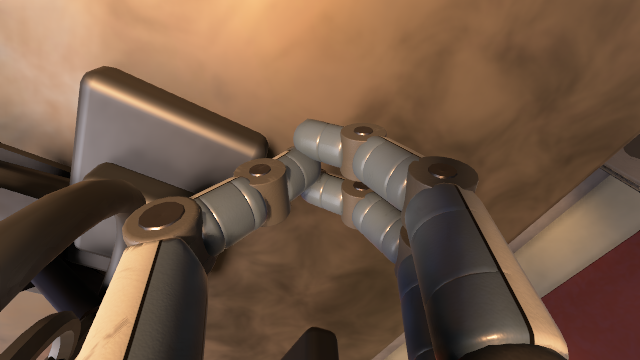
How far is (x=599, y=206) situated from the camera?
1.221m

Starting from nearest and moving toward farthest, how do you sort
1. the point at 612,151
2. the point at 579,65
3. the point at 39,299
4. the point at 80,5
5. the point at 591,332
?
the point at 80,5 < the point at 579,65 < the point at 612,151 < the point at 39,299 < the point at 591,332

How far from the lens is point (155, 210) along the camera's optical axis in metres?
0.083

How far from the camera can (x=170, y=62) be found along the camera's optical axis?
19.0 cm

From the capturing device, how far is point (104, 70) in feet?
0.587

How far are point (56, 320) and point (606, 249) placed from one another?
1.612 metres

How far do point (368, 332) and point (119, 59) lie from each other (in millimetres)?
375

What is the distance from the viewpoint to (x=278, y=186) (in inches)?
3.91

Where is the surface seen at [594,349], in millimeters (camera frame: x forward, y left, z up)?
(1041, -974, -601)

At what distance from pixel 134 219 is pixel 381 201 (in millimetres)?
77

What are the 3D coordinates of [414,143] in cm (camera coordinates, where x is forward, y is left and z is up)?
(22.8, -7.3, 2.8)

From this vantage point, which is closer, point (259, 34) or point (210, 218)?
point (210, 218)

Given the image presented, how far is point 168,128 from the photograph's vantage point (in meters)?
0.188

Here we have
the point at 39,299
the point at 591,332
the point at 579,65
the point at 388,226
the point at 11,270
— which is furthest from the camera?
the point at 591,332

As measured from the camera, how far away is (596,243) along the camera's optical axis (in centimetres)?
118.1

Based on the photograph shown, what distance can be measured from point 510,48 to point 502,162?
8.9cm

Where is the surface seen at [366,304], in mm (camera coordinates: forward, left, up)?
(337, -53, -143)

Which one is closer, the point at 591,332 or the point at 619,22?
the point at 619,22

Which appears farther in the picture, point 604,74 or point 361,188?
point 604,74

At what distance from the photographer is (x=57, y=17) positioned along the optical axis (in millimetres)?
174

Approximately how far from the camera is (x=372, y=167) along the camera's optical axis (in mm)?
90

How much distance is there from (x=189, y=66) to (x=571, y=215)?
1.653 metres

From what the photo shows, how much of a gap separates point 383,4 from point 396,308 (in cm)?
31.0
